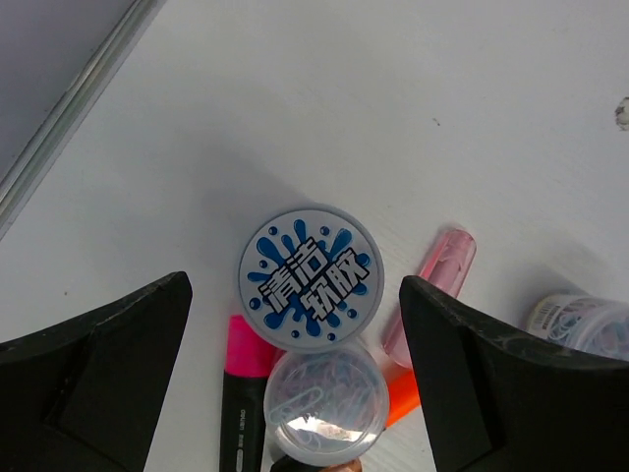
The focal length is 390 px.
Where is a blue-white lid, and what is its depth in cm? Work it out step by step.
Pixel: (311, 272)
Edge pixels: (241, 295), (381, 264)
Span in pixels = sqrt((381 - 241)^2 + (295 - 264)^2) = 143 px
Actual span: about 6.0 cm
Depth = focal length * actual span / span in pixels = 390 * 6.0 / 143 = 16.4 cm
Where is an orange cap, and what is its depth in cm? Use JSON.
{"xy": [403, 388], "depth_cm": 22.1}
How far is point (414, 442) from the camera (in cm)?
23.5
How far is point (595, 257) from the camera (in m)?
0.234
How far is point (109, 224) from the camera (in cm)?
22.9
